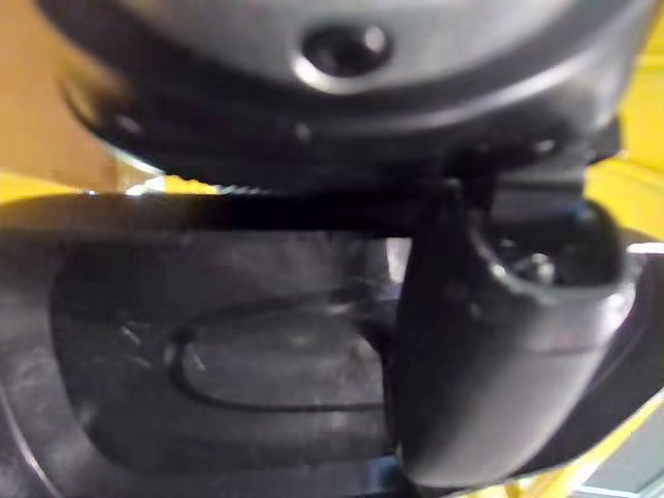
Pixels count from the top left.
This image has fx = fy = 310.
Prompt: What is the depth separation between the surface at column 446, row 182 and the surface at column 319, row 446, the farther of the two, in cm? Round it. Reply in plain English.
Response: 7 cm behind.

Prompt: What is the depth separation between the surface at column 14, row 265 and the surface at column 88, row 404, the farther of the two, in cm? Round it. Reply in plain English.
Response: 3 cm behind.

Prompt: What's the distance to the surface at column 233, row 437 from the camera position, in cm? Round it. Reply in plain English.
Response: 11 cm.

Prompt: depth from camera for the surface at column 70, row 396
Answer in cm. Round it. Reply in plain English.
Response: 10 cm or so.

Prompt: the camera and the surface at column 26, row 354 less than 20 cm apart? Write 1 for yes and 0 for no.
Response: 1

